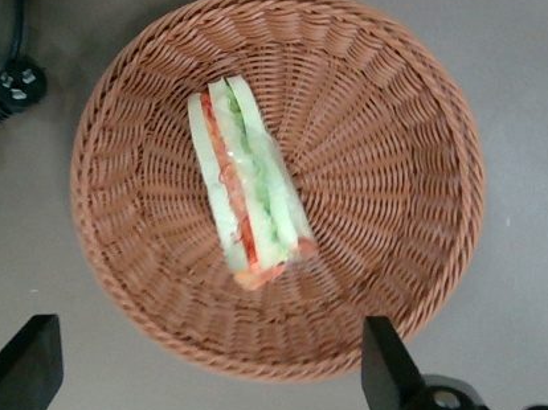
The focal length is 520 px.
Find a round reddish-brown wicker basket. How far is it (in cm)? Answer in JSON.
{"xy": [383, 98], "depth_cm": 39.1}
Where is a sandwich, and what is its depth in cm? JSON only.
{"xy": [248, 187], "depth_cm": 32.2}
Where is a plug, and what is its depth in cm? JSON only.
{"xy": [21, 83], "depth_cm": 39.0}
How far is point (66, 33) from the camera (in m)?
0.403
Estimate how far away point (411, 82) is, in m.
0.358
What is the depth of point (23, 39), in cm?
40.6
